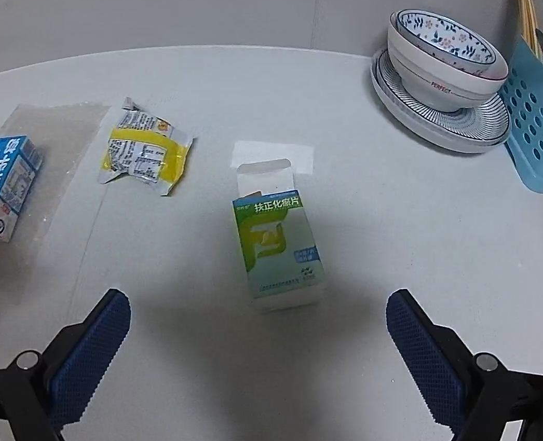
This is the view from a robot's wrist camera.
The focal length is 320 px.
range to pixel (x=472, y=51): 305 mm
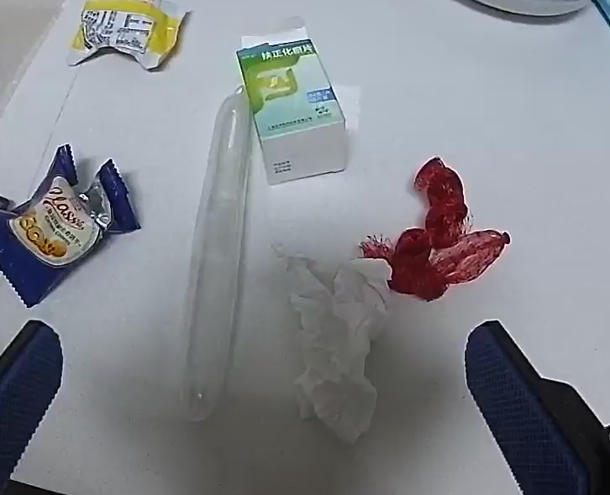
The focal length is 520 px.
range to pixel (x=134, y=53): 340 mm
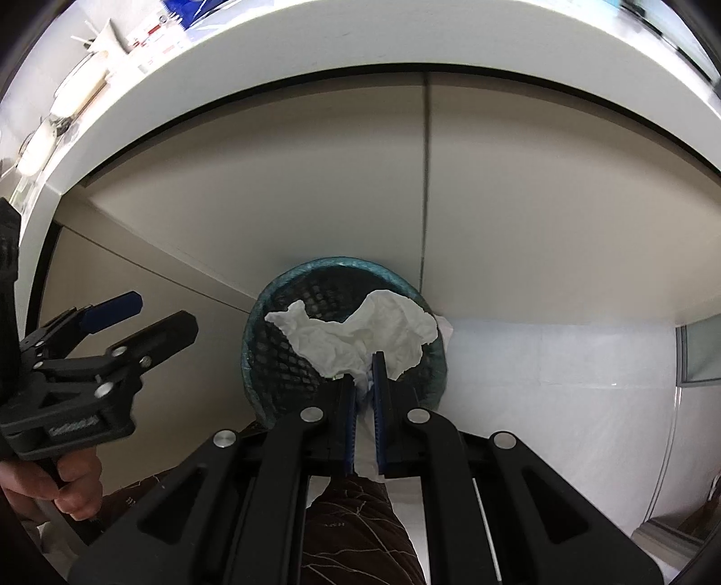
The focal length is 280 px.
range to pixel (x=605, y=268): 246 mm
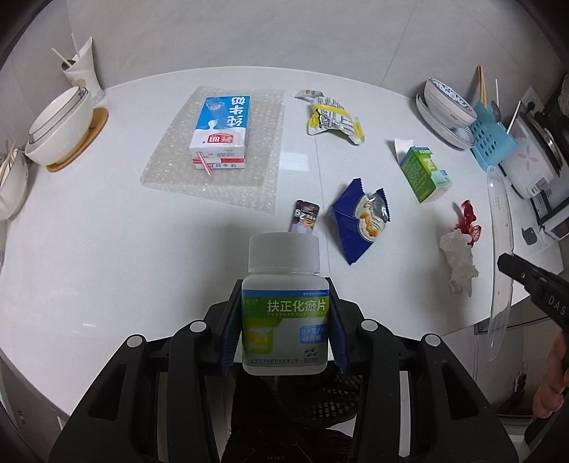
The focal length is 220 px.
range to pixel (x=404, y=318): 212 mm
